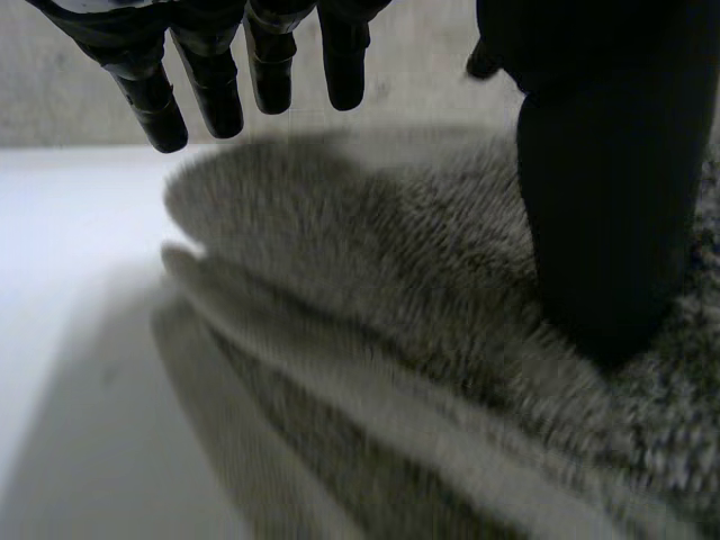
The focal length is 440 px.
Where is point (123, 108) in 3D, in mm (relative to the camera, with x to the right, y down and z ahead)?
(-299, -208, 551)

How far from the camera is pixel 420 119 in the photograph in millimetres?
731

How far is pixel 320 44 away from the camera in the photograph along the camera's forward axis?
0.619m

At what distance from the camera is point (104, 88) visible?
534 millimetres

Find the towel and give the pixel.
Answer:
[360, 326]

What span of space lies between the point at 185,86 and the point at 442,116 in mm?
407

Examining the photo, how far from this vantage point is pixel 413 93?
70.8 cm

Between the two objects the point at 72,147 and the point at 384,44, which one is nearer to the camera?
the point at 72,147

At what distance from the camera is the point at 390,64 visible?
2.209 ft

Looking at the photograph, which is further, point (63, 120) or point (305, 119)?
point (305, 119)

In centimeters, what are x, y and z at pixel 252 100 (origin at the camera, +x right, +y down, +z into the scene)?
(-15.0, -24.0, 61.0)

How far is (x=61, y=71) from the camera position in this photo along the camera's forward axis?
51.1 cm

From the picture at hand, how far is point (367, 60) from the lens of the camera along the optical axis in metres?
0.654

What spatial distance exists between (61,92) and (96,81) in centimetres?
4.1

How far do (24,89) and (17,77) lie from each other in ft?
0.043

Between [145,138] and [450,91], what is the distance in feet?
1.564

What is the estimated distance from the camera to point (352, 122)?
68.4cm
